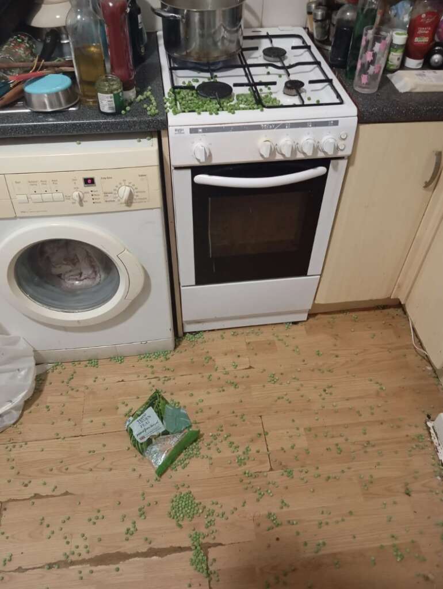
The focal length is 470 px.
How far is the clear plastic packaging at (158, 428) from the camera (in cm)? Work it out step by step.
Edge pixels: (138, 452), (183, 408)
Actual size ≈ 21.9 cm
Size in the image = √((183 − 138)² + (452 − 408)²) = 63 px
Depth = focal length × actual size / size in the image = 470 × 21.9 / 63 = 163.4 cm
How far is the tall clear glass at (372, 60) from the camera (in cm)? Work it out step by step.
Edge pixels: (380, 28), (366, 94)
Actual size ≈ 20.6 cm
Size in the image = √((380 − 366)² + (94 − 28)²) = 67 px
Depth = focal length × actual size / size in the image = 470 × 20.6 / 67 = 144.5 cm
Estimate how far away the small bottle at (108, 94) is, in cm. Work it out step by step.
Edge pixels: (107, 74), (112, 114)
Actual size ≈ 11.6 cm
Size in the image = √((112 − 107)² + (114 − 74)²) = 40 px
Depth = focal length × actual size / size in the image = 470 × 11.6 / 40 = 136.3 cm
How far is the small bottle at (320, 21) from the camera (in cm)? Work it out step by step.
Edge pixels: (320, 5), (320, 42)
Actual size ≈ 13.5 cm
Size in the image = 42 − 5 = 37 px
Depth = focal length × actual size / size in the image = 470 × 13.5 / 37 = 171.5 cm
